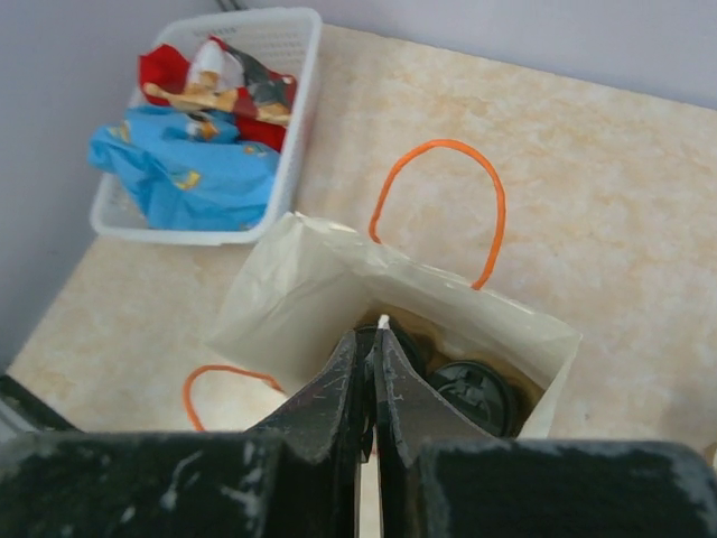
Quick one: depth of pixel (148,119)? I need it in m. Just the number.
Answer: 0.601
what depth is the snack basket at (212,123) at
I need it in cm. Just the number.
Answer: 63.9
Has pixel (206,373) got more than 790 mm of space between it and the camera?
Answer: no
